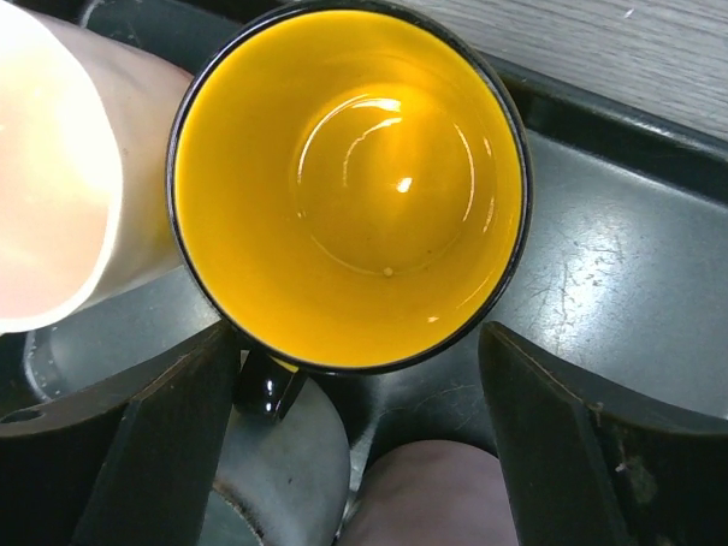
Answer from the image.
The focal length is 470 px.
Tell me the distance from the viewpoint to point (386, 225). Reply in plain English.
The depth of point (386, 225) is 6.8 inches.

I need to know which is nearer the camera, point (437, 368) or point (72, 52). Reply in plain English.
Comparing point (437, 368) with point (72, 52), the nearer to the camera is point (72, 52).

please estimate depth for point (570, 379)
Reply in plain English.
Seen from the camera, point (570, 379) lies at a depth of 3.7 inches.

